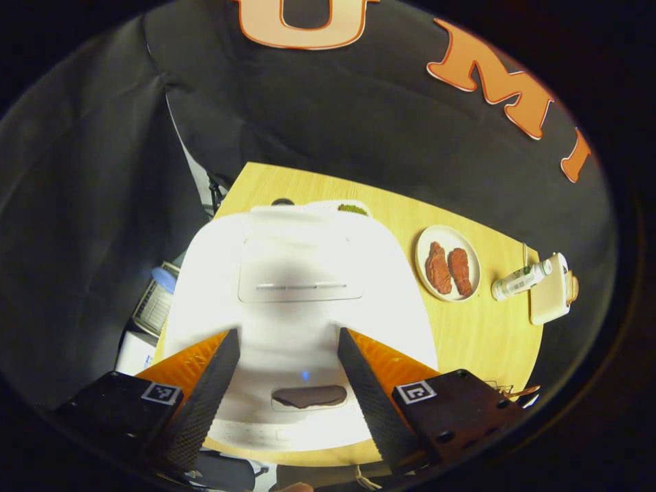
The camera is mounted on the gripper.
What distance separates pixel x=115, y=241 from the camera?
42 centimetres
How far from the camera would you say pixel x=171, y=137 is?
52 centimetres
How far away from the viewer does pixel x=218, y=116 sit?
52 centimetres
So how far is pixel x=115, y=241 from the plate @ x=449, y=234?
94 centimetres
